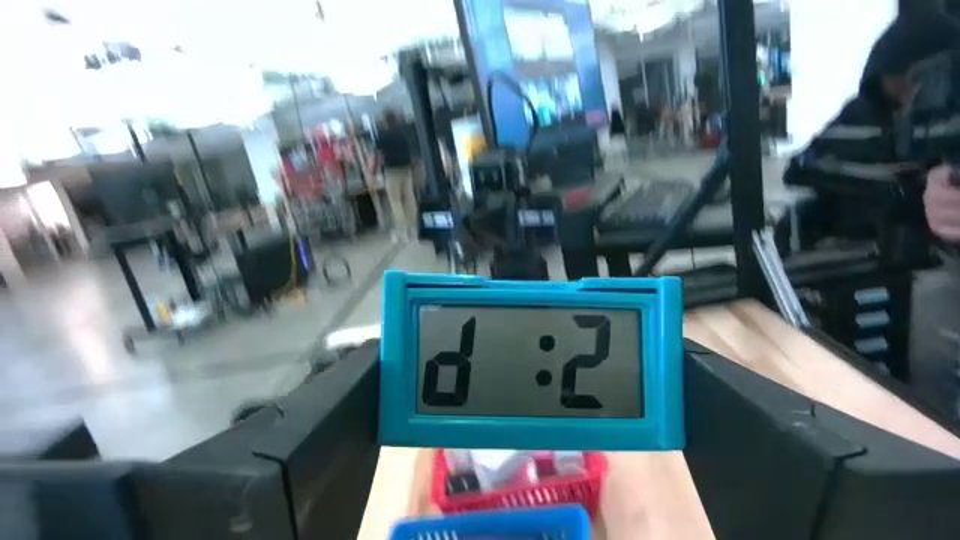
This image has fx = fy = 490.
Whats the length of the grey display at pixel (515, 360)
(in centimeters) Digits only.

4.3

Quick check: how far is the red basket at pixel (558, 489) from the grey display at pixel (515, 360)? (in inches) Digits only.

13.6

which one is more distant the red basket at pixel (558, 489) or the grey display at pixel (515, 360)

red basket

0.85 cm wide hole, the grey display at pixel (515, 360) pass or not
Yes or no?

no

